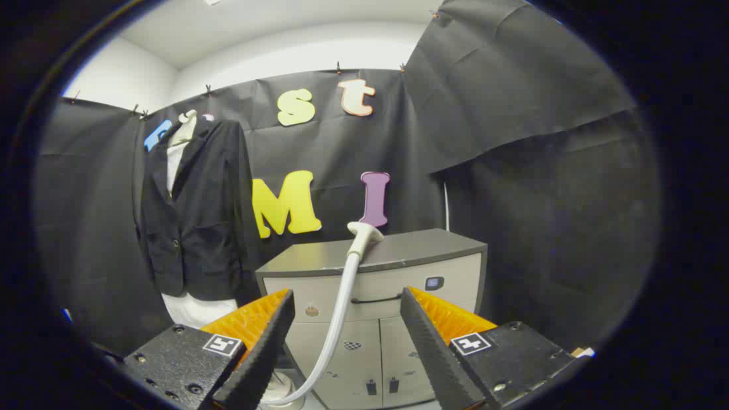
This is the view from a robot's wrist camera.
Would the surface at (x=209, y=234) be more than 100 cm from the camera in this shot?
no
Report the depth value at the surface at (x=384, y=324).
Approximately 42.2 cm.
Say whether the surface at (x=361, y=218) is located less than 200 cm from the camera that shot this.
yes
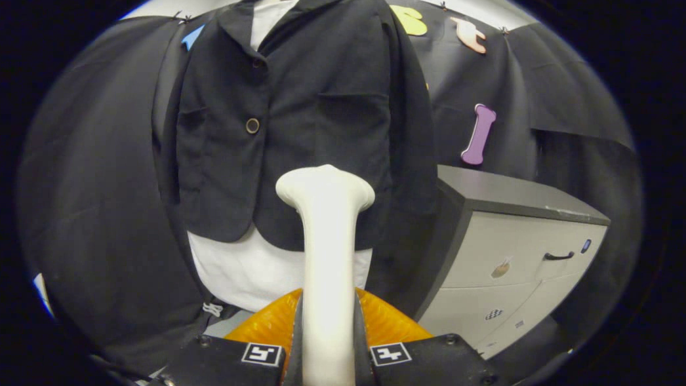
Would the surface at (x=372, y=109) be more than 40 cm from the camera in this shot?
no
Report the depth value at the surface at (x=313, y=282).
Approximately 11.6 cm.
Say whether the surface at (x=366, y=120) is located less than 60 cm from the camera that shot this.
yes
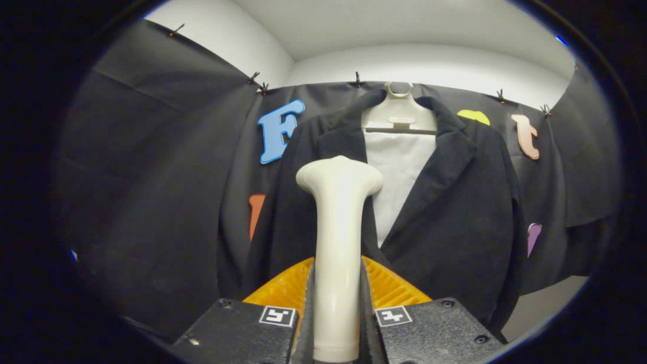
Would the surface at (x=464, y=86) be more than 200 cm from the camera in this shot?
no
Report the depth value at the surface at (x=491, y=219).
Approximately 17.1 cm.
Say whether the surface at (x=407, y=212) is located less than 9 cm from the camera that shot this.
no
